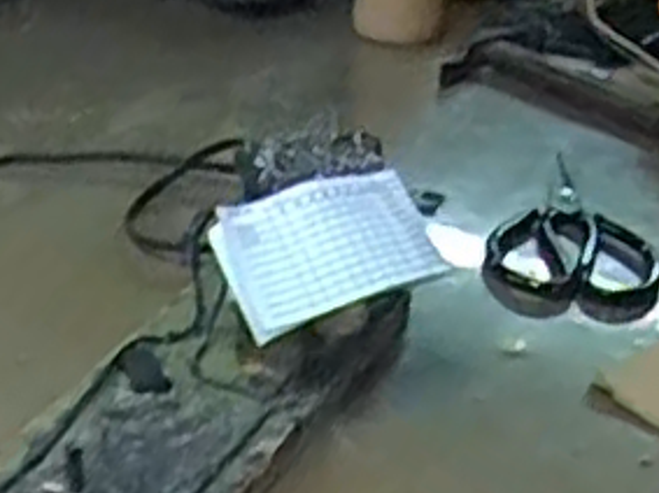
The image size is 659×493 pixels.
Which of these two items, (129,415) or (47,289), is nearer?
(129,415)

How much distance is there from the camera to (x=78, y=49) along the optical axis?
4.101 feet

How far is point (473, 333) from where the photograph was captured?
0.714 m

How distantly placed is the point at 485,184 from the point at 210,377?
12.93 inches

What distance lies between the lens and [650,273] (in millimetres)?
768

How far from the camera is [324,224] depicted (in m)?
0.608

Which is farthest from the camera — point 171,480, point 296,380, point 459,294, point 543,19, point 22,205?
point 543,19

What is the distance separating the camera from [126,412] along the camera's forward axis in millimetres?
612

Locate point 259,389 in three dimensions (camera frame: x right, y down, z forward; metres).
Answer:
(-0.034, 0.069, 0.631)

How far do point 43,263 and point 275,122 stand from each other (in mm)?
287

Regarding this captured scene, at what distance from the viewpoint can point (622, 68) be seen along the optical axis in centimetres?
103.7

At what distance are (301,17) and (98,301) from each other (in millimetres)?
470

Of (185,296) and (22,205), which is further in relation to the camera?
(22,205)

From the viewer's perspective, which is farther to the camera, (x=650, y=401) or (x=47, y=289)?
(x=47, y=289)

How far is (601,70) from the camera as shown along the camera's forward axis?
1037mm

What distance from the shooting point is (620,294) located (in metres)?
0.767

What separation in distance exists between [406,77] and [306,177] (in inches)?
19.42

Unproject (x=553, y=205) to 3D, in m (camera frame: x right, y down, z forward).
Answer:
(0.144, -0.026, 0.849)

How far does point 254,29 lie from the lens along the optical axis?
1171mm

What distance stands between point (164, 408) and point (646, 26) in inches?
23.62

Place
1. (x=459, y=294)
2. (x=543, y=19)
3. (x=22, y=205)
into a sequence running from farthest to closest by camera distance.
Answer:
(x=543, y=19), (x=22, y=205), (x=459, y=294)

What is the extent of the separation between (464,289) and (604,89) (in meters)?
0.346

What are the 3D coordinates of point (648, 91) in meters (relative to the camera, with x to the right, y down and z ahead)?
(0.243, -0.118, 1.006)
